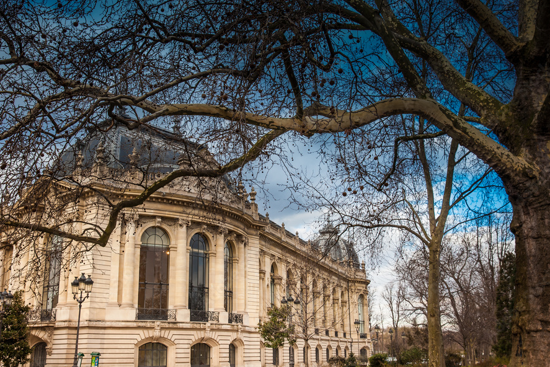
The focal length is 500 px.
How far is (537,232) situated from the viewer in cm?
808

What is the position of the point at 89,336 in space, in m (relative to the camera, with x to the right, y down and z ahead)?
(-11.65, 9.64, 31.22)

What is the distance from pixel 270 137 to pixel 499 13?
21.7 ft

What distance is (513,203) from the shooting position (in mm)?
8678

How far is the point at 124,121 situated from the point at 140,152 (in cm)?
161

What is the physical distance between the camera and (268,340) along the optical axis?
3247 centimetres

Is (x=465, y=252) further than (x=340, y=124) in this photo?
Yes

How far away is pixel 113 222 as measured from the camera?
9.33 m

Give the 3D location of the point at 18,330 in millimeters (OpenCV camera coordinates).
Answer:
(-15711, 9032, 30435)

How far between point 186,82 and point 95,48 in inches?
68.2

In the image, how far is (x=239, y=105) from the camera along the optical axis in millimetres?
8122

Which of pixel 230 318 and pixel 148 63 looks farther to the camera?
pixel 230 318

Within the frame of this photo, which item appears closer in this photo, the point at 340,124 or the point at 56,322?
the point at 340,124

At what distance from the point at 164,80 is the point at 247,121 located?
70.8 inches

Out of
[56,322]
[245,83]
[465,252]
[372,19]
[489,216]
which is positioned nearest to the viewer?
[245,83]

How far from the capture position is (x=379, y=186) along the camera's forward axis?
1004 cm

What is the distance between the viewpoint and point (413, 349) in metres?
38.3

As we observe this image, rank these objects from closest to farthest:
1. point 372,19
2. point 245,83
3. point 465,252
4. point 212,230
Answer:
point 245,83 < point 372,19 < point 465,252 < point 212,230

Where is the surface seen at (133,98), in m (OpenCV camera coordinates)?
(-2.31, -1.38, 8.18)

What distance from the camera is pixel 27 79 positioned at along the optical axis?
9289mm

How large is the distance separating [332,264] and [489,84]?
46125mm

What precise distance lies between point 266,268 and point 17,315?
21750mm

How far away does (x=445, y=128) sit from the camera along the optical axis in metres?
8.76
